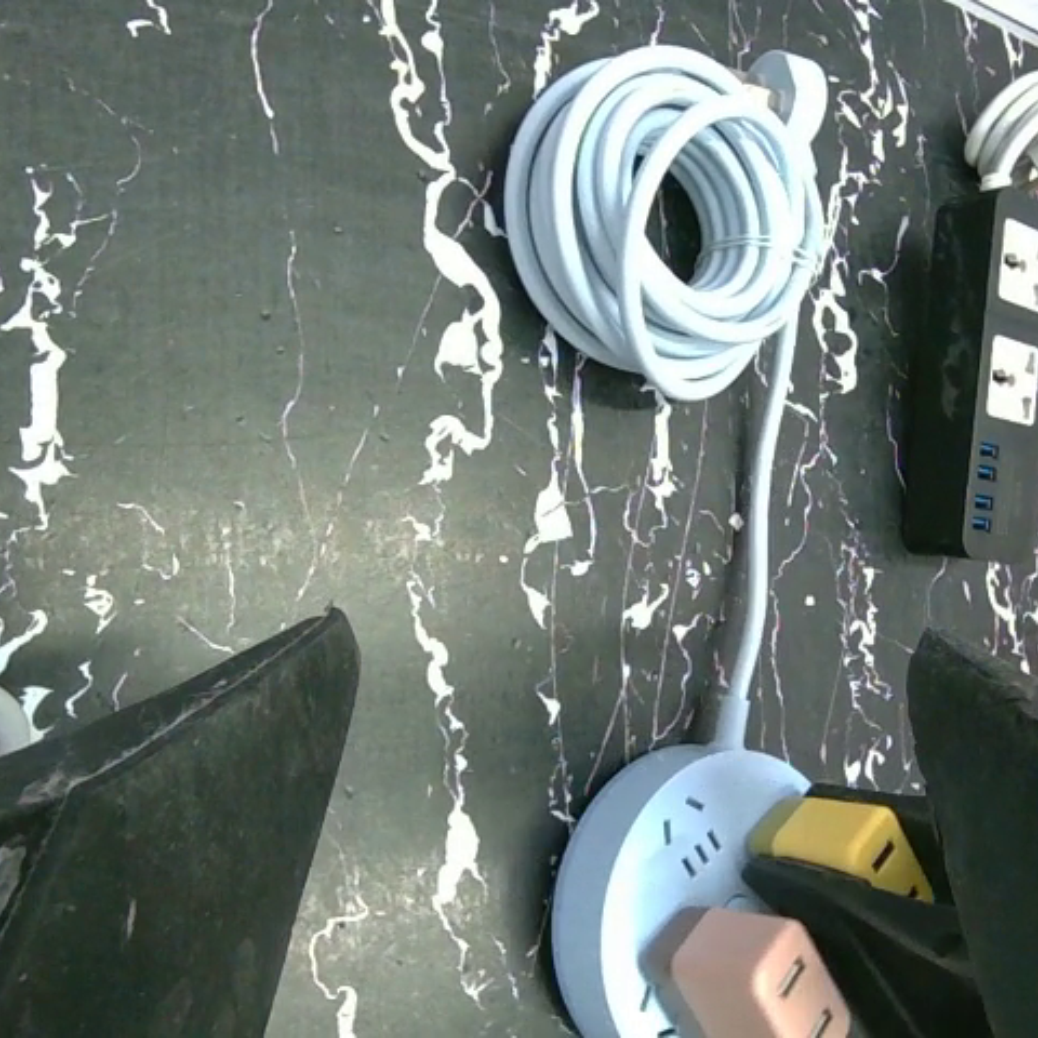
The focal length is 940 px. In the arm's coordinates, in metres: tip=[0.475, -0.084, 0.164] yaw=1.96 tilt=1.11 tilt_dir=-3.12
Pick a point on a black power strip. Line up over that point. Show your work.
Black power strip: pixel (1000, 370)
Spot straight below the gripper: (331, 636)
Error right in the picture ≈ 0.264 m
Error up in the picture ≈ 0.112 m
Picture right, in the arm's axes = (cos(yaw), sin(yaw)) = (cos(1.96), sin(1.96)) = (-0.379, 0.925)
Picture up, in the arm's axes = (-sin(yaw), cos(yaw)) = (-0.925, -0.379)
Move = error right × picture right + error up × picture up = 0.264 × (-0.379, 0.925) + 0.112 × (-0.925, -0.379) = (-0.204, 0.202) m
Target = tip + move = (0.475, -0.084) + (-0.204, 0.202) = (0.271, 0.118) m
Distance to move = √((-0.204)² + 0.202²) = 0.287 m
Lined up before the move (within 0.02 m)? 0.287 ≥ 0.02, so no
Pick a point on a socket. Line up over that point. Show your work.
Socket: pixel (658, 866)
Spot straight below the gripper: (331, 636)
Error right in the picture ≈ 0.094 m
Error up in the picture ≈ -0.070 m
Picture right, in the arm's axes = (cos(yaw), sin(yaw)) = (cos(1.96), sin(1.96)) = (-0.379, 0.925)
Picture up, in the arm's axes = (-sin(yaw), cos(yaw)) = (-0.925, -0.379)
Move = error right × picture right + error up × picture up = 0.094 × (-0.379, 0.925) + (-0.070) × (-0.925, -0.379) = (0.029, 0.113) m
Target = tip + move = (0.475, -0.084) + (0.029, 0.113) = (0.504, 0.029) m
Distance to move = √(0.029² + 0.113²) = 0.117 m
Lined up before the move (within 0.02 m)? 0.117 ≥ 0.02, so no
